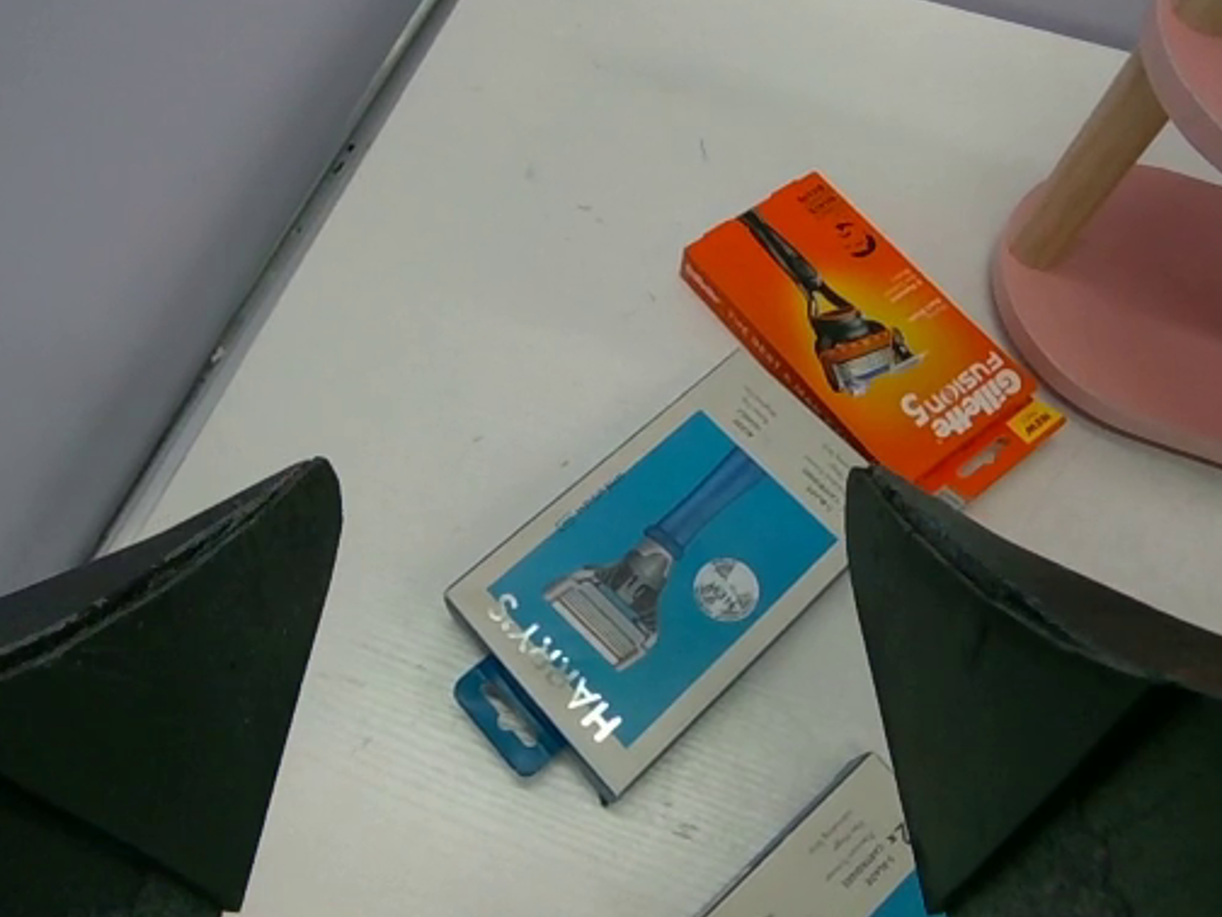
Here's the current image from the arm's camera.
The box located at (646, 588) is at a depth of 42 cm.
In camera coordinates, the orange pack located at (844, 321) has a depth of 50 cm.
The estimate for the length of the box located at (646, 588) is 21 cm.
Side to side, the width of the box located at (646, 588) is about 11 cm.
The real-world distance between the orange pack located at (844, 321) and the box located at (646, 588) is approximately 18 cm.
